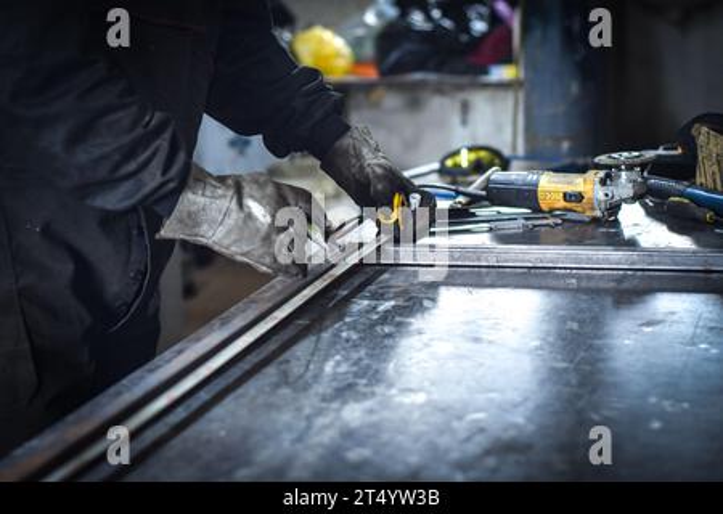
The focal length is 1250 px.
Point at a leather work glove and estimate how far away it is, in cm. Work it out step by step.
Location: (245, 219)
Endpoints: (177, 204), (320, 236)
Size in the image = √((320 − 177)² + (236 − 204)²) = 147 px
Physical size ≈ 22.3 cm
Distance from the camera = focal length × physical size ÷ size in the image = 1250 × 22.3 ÷ 147 = 189.6 cm
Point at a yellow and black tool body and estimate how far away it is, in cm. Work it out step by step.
Location: (551, 191)
Endpoints: (487, 187), (609, 196)
Size in the image = √((609 − 487)² + (196 − 187)²) = 122 px
Physical size ≈ 22.8 cm
Distance from the camera = focal length × physical size ÷ size in the image = 1250 × 22.8 ÷ 122 = 233.6 cm
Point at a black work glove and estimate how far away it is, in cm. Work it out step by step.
Location: (368, 172)
Endpoints: (331, 148), (432, 206)
Size in the image = √((432 − 331)² + (206 − 148)²) = 116 px
Physical size ≈ 22.3 cm
Distance from the camera = focal length × physical size ÷ size in the image = 1250 × 22.3 ÷ 116 = 240.3 cm
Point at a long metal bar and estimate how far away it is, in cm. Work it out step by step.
Location: (211, 367)
Endpoints: (44, 479), (388, 238)
Size in the image = √((388 − 44)² + (479 − 238)²) = 420 px
Physical size ≈ 53.0 cm
Distance from the camera = focal length × physical size ÷ size in the image = 1250 × 53.0 ÷ 420 = 157.7 cm
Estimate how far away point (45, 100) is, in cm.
181.7
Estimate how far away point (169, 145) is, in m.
1.855
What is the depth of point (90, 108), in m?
1.824
